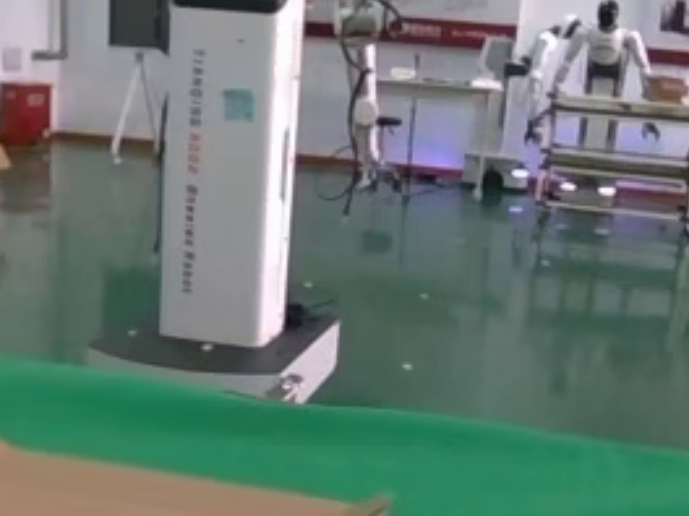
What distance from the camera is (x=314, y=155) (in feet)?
21.50

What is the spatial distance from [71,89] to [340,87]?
2.08 metres

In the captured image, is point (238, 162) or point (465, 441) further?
point (238, 162)

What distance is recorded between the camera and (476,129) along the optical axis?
21.480 ft

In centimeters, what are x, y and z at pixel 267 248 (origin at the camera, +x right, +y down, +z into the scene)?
(-19.1, -2.0, 259.8)

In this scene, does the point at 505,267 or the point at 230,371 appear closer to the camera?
the point at 230,371

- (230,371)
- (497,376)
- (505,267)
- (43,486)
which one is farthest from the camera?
(505,267)

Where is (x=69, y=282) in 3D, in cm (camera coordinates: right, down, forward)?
(-111.3, 10.6, 420.0)

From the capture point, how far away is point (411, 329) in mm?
3842

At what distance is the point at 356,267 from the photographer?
185.11 inches

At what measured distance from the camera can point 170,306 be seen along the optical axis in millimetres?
2650

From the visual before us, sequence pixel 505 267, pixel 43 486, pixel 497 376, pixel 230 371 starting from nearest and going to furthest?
1. pixel 43 486
2. pixel 230 371
3. pixel 497 376
4. pixel 505 267

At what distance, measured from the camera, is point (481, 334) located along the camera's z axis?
12.525 ft

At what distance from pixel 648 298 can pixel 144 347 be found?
2.66 metres

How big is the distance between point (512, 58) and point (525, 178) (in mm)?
755

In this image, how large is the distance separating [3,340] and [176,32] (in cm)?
150.6

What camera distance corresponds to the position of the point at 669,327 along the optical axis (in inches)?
161.55

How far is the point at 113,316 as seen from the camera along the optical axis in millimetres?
3779

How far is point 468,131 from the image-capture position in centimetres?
657.7

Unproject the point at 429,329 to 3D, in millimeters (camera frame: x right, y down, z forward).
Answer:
(322, 274, 3852)

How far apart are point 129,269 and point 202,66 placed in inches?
83.22

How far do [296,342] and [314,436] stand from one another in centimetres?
200.1
